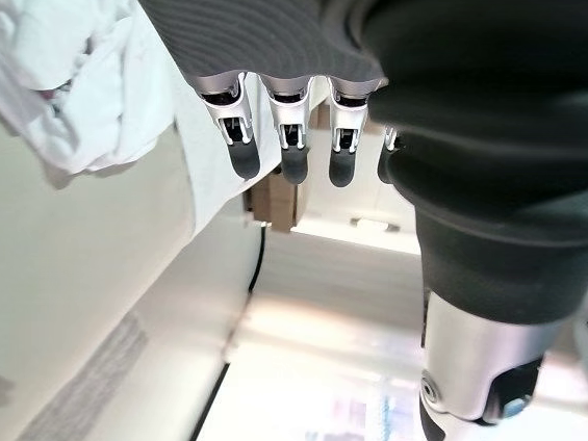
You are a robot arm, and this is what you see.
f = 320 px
Depth to the spot at x=133, y=7, please. (Unit: cm)
=> 38.6 cm
Less than 60 cm between the lens and the spot at x=11, y=162?
=> Yep
The spot at x=189, y=107 nearer to the lens than the spot at x=436, y=261?
=> Nope
I need to know which is nearer the camera, the spot at x=105, y=144 or the spot at x=445, y=56.
=> The spot at x=445, y=56
Find the distance between the spot at x=553, y=294 and the camera. (Unit: cm)
=> 5.0 cm
